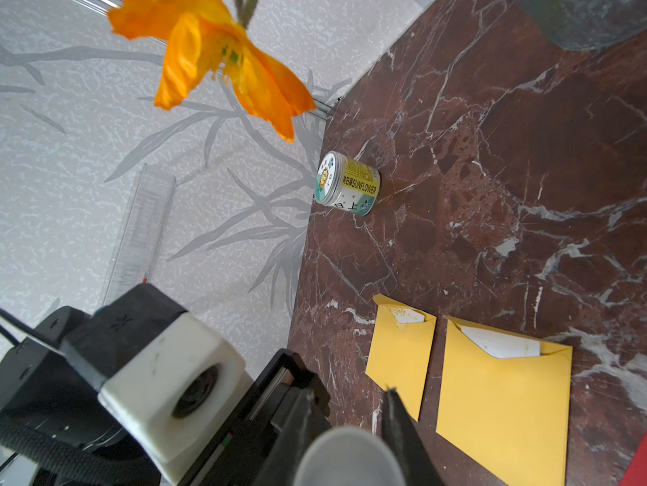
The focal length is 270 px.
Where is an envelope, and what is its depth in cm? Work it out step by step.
Position in the image: (502, 417)
Edges: (440, 397), (568, 408)
Size in the image = sqrt((568 - 440)^2 + (408 - 397)^2) = 128 px
Actual size ≈ 11.2 cm
Distance = focal length * actual size / size in the image = 270 * 11.2 / 128 = 23.6 cm
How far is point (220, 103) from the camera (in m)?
0.70
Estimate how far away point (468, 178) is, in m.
0.31
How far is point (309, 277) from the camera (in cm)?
66.2
